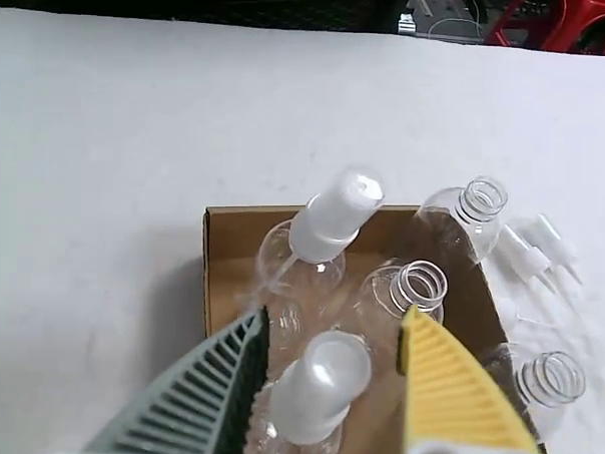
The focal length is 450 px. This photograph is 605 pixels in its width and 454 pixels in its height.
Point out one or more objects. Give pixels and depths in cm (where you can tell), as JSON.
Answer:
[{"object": "cardboard box", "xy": [223, 271], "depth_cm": 25.2}, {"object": "capped bottle", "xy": [322, 381]}]

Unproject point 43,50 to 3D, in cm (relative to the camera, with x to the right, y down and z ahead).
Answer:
(-16.0, -10.9, 27.9)

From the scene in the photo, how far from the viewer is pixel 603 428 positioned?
0.277m

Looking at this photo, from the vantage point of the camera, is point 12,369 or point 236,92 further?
point 236,92

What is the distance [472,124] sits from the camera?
345mm

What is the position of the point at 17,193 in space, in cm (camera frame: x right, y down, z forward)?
(-15.3, -1.8, 24.3)

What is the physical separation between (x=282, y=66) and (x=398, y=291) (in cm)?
19.7

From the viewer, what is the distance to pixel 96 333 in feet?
0.747

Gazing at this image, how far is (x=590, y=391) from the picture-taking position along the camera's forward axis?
285 millimetres

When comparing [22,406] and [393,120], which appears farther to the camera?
[393,120]

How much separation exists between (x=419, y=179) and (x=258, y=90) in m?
0.125

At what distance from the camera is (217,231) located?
0.230 m

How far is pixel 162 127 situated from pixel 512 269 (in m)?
0.243

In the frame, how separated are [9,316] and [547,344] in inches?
11.98

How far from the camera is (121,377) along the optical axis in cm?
22.3

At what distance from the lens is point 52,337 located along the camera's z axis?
222mm

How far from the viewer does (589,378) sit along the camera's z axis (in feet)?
0.945
